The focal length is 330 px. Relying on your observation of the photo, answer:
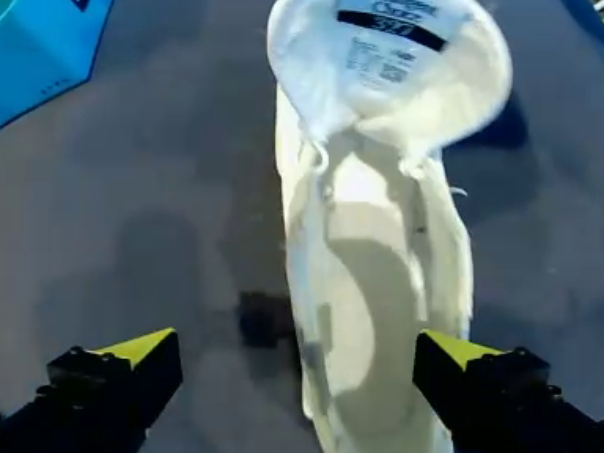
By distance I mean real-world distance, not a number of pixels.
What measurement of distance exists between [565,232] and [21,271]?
20.28 inches

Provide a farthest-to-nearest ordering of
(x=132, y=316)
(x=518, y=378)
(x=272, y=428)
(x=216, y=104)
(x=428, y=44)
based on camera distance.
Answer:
1. (x=216, y=104)
2. (x=132, y=316)
3. (x=272, y=428)
4. (x=428, y=44)
5. (x=518, y=378)

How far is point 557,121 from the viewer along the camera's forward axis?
0.717 ft

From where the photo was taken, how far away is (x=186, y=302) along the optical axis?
23.3 centimetres

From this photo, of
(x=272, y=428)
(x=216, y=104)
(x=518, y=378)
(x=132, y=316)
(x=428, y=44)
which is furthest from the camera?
(x=216, y=104)

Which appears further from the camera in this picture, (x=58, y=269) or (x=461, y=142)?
(x=58, y=269)

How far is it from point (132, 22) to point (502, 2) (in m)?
0.421

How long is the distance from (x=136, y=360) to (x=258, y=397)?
163 mm

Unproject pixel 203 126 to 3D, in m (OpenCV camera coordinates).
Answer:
(-0.081, -0.082, 0.258)

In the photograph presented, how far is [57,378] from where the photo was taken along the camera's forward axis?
57mm

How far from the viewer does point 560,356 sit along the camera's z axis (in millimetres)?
186

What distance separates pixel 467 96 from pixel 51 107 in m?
0.422

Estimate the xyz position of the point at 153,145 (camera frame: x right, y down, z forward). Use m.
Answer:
(-0.129, -0.069, 0.262)

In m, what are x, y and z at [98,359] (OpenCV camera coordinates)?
(-0.051, 0.034, 0.068)

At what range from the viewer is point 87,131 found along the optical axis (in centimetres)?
27.8

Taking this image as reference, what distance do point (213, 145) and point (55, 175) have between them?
0.187 meters

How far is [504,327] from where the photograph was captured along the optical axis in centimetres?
19.9

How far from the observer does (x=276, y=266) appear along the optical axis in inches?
9.02

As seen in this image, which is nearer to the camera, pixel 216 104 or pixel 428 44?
pixel 428 44

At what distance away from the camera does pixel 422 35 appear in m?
0.084

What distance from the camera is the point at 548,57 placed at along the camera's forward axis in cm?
23.0

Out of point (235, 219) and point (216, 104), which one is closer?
point (235, 219)

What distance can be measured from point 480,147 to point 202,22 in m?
0.288
